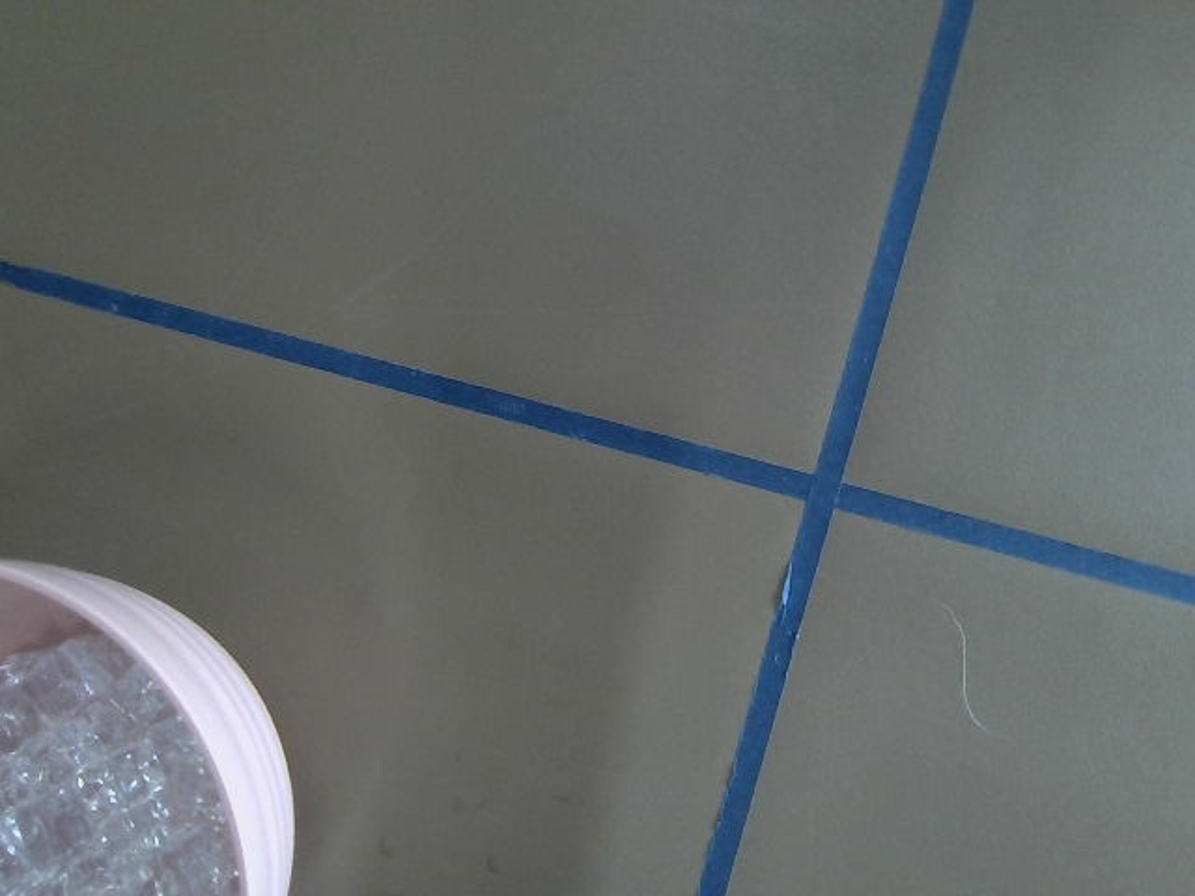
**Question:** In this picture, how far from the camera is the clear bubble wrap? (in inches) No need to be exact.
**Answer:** About 12 inches

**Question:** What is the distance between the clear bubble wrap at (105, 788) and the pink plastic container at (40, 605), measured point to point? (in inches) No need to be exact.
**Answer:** About 3 inches

